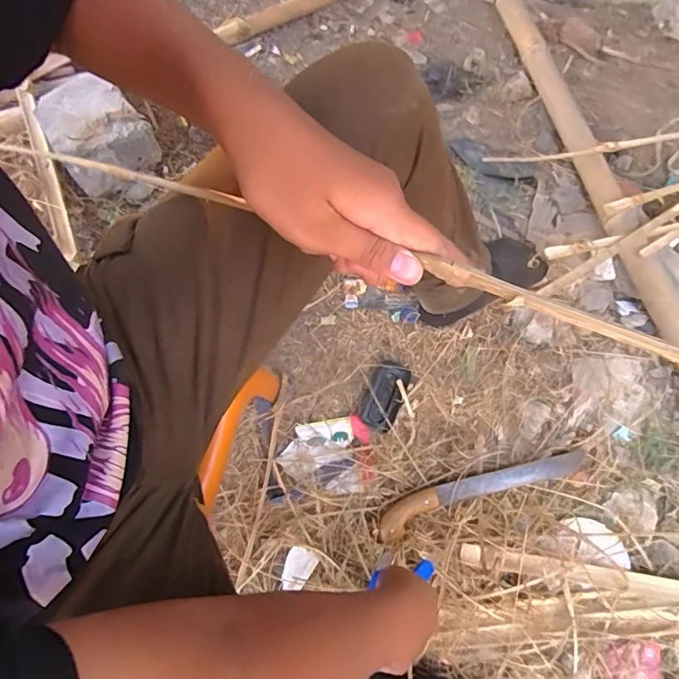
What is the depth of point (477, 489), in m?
0.679
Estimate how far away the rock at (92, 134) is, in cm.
84.8
